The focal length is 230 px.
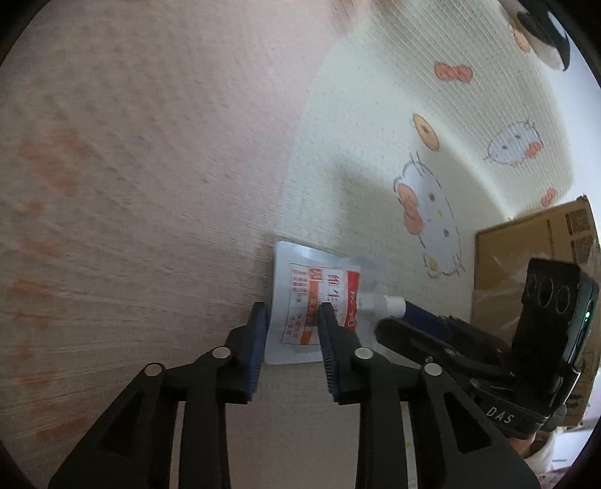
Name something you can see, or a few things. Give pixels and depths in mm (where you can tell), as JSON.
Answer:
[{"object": "brown cardboard box", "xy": [532, 252]}, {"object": "cartoon-print cloth", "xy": [188, 188], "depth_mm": 124}, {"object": "white spout pouch", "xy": [297, 297], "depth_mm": 126}]

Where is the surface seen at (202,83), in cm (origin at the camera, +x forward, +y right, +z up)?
(13.3, -7.2, 12.9)

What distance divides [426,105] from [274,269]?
12.43 inches

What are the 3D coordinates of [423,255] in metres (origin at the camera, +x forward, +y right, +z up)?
(0.195, 0.121, -0.005)

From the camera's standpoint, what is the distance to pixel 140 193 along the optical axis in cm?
11.2

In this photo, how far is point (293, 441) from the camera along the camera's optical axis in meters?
0.122

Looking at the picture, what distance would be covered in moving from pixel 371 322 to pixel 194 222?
130 mm

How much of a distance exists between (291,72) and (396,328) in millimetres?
220

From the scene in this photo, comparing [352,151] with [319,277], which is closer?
[319,277]

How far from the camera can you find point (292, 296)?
125 mm

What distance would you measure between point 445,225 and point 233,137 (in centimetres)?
22.8

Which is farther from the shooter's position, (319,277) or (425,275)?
(425,275)

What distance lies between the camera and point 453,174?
0.820 feet

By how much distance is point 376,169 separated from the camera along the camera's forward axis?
0.617 ft

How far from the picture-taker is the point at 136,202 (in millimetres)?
111

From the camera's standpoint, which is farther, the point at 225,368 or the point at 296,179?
the point at 296,179

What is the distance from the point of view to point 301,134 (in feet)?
0.539

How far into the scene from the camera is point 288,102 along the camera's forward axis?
16.0cm
